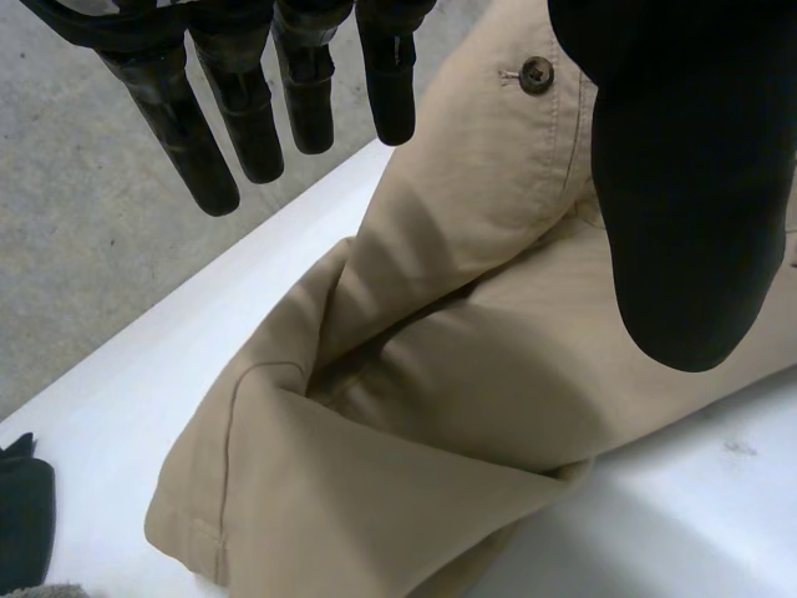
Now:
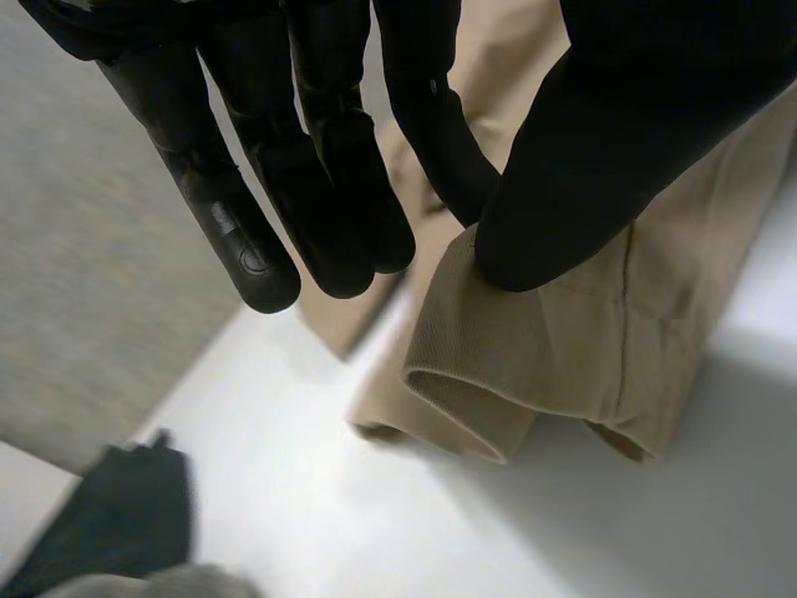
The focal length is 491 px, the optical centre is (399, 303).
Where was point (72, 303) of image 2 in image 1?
out of view
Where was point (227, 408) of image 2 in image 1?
[106, 425]
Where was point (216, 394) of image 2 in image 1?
[95, 407]
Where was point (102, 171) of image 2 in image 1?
[15, 156]
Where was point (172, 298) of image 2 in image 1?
[64, 296]
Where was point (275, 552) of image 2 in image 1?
[135, 579]
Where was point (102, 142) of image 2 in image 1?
[22, 128]
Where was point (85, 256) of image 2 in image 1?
out of view
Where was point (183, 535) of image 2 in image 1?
[36, 553]
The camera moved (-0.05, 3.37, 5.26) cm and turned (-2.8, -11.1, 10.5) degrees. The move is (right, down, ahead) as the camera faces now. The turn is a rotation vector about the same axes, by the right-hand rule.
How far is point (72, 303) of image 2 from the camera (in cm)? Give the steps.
Same point in image 1: out of view, so can't triangulate
Depth by eye ≈ 61.6 cm
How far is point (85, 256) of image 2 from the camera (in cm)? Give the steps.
Same point in image 1: out of view, so can't triangulate
Depth by eye ≈ 60.9 cm
